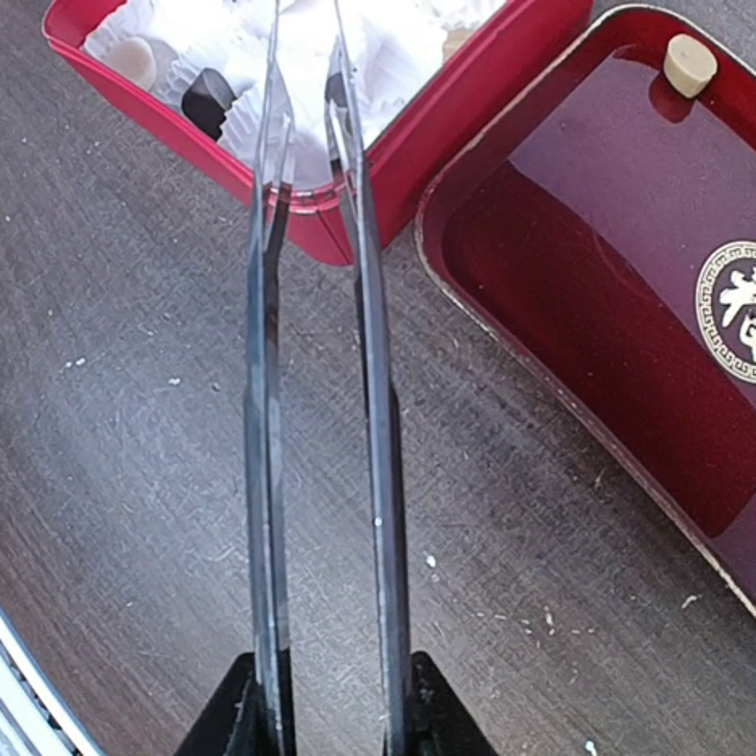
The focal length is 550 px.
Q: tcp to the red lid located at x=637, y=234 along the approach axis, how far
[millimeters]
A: 122 mm.
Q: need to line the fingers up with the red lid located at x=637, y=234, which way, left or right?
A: Right.
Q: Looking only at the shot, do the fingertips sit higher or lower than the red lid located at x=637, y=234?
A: Lower.
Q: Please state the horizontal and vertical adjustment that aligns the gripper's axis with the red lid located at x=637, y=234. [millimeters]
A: Right 115 mm, up 67 mm.
